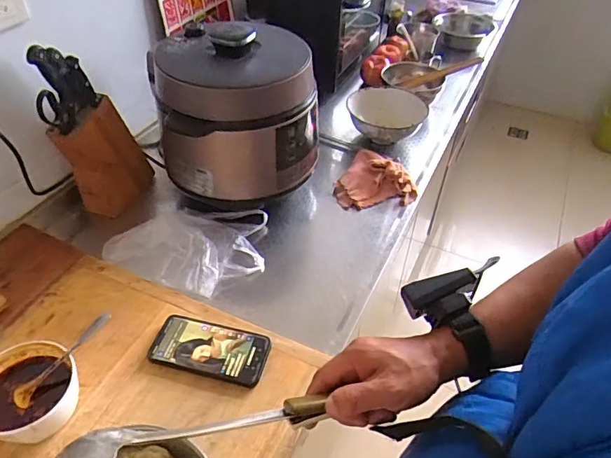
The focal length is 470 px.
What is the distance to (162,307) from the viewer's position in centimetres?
70.0

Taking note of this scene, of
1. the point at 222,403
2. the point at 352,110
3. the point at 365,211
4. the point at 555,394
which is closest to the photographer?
the point at 555,394

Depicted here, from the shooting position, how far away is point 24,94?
753 millimetres

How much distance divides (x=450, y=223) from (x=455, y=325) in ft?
7.38

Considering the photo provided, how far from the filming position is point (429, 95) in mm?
1140

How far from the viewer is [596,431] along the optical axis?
0.783ft

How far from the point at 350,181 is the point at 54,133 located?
0.54 m

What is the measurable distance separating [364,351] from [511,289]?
156 mm

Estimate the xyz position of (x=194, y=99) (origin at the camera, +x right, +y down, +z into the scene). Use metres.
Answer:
(-0.173, -0.201, 0.733)

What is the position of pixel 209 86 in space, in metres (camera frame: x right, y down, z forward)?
(-0.145, -0.216, 0.712)

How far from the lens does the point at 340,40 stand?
134.7 cm

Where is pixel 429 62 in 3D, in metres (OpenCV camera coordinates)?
(0.331, -0.442, 1.252)

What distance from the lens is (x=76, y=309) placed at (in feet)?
2.27

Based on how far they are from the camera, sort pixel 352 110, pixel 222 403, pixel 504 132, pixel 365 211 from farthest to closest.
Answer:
pixel 504 132, pixel 352 110, pixel 365 211, pixel 222 403

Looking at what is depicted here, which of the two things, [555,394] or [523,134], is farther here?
[523,134]

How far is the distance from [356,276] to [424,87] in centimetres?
59.3

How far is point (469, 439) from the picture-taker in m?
0.35

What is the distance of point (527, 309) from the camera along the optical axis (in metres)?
0.44

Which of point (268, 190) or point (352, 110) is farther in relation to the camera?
point (352, 110)

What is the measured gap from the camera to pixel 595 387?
0.808ft

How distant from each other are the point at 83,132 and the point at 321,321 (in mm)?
495

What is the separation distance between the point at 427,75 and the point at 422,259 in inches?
35.40

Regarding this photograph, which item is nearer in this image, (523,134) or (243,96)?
(243,96)
